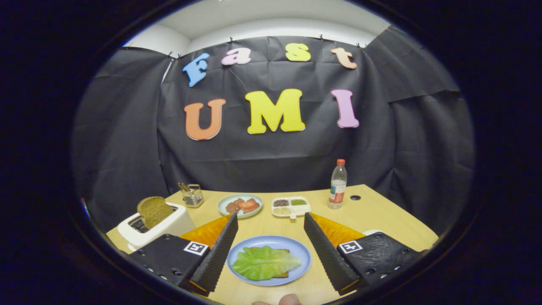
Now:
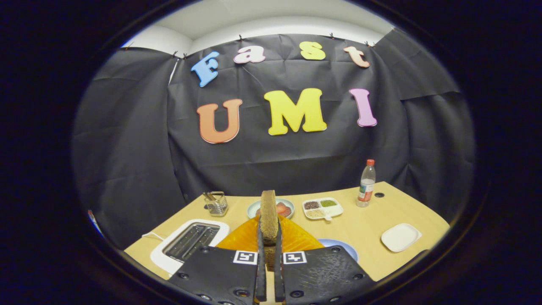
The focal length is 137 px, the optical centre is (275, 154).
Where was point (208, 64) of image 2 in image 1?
[198, 65]
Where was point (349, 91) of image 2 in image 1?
[331, 92]
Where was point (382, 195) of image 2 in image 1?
[359, 197]
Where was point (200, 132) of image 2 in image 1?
[185, 129]
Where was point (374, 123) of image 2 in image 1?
[356, 124]
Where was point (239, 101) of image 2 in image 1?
[223, 101]
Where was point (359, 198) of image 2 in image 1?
[330, 199]
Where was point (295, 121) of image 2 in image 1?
[274, 121]
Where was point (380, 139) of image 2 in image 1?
[363, 141]
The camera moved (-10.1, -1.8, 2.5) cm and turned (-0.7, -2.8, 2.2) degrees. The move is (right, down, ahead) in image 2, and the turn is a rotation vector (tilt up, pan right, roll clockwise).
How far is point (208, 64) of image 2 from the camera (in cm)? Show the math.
In image 1: (198, 65)
Lens distortion: too large to triangulate
Depth ≈ 74.4 cm
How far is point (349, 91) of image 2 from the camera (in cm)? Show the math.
In image 1: (331, 92)
Lens distortion: too large to triangulate
Depth ≈ 73.1 cm
